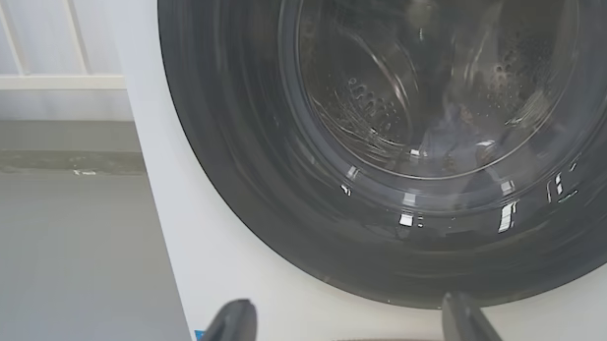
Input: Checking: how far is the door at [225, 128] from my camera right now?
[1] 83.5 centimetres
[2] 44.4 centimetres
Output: [2] 44.4 centimetres
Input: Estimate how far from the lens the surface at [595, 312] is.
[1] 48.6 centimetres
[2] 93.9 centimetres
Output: [1] 48.6 centimetres
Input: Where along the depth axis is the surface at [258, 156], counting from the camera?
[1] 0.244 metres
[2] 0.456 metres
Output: [2] 0.456 metres
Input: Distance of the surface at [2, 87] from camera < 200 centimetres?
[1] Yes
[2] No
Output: [1] Yes
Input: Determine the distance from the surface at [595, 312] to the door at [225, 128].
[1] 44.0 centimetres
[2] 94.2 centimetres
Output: [1] 44.0 centimetres
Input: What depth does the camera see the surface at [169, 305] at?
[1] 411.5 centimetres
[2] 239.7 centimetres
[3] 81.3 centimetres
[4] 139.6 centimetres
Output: [3] 81.3 centimetres
